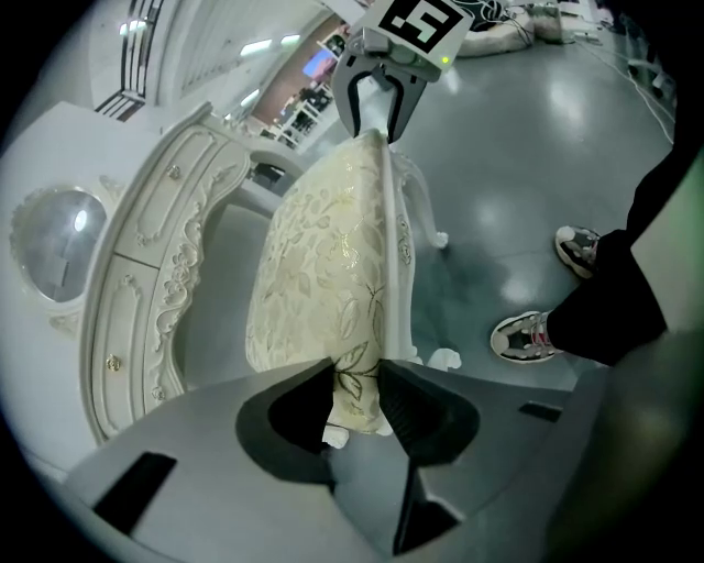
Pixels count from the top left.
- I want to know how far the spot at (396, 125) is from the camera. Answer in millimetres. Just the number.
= 169
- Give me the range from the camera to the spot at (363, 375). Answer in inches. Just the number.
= 3.7
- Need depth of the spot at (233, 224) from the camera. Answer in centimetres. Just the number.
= 67.3
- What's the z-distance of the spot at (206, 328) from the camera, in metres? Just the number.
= 0.567
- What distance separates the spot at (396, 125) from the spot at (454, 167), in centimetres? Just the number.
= 52.9
